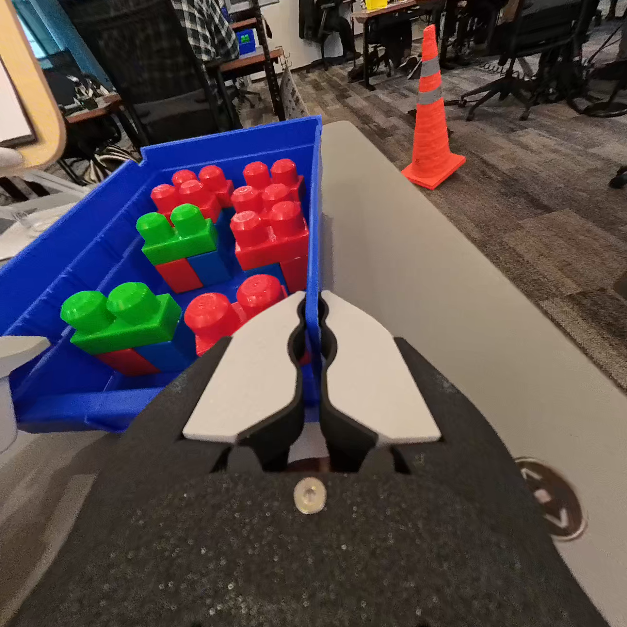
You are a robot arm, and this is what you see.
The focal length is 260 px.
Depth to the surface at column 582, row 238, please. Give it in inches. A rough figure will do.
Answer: 46 inches
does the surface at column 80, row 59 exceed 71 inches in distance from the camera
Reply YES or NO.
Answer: YES
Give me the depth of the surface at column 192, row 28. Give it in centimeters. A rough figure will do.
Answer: 140 centimeters
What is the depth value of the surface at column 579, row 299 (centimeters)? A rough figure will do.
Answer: 99 centimeters
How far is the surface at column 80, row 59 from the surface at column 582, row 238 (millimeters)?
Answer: 6013 millimeters
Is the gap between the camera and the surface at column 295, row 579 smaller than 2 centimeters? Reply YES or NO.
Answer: NO
